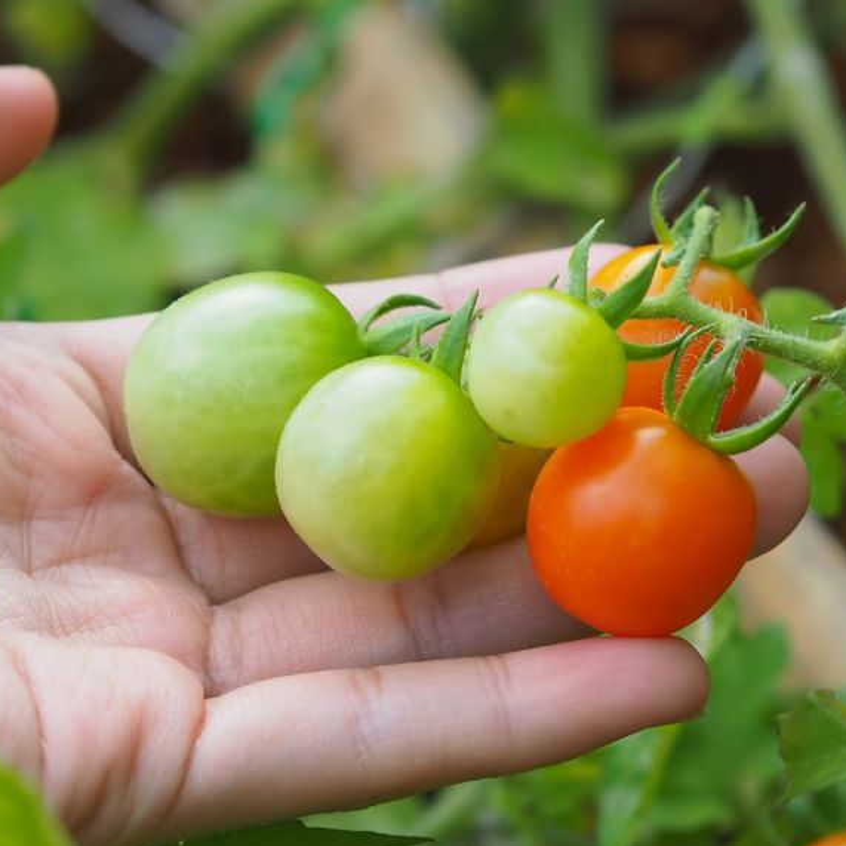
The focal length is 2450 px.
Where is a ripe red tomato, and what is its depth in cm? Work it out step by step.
Location: (639, 525)
Opposite edges: (531, 553), (754, 497)
Apparent size = sqrt((754 - 531)**2 + (553 - 497)**2) = 230 px
Physical size ~ 2.5 cm
Depth = focal length * physical size / apparent size = 2450 * 2.5 / 230 = 26.6 cm
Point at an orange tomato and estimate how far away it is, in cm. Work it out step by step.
Location: (670, 328)
Opposite edges: (625, 252), (741, 417)
Apparent size = sqrt((741 - 625)**2 + (417 - 252)**2) = 202 px
Physical size ~ 2.3 cm
Depth = focal length * physical size / apparent size = 2450 * 2.3 / 202 = 27.9 cm
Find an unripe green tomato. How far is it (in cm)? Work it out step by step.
Location: (231, 384)
Opposite edges: (162, 488), (302, 279)
Apparent size = sqrt((302 - 162)**2 + (488 - 279)**2) = 252 px
Physical size ~ 2.9 cm
Depth = focal length * physical size / apparent size = 2450 * 2.9 / 252 = 28.2 cm
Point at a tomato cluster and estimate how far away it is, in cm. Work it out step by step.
Location: (457, 439)
Opposite edges: (125, 382), (750, 495)
Apparent size = sqrt((750 - 125)**2 + (495 - 382)**2) = 635 px
Physical size ~ 7.0 cm
Depth = focal length * physical size / apparent size = 2450 * 7.0 / 635 = 27.0 cm
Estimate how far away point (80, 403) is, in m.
0.33
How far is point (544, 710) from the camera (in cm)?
27.8
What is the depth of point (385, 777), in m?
0.28
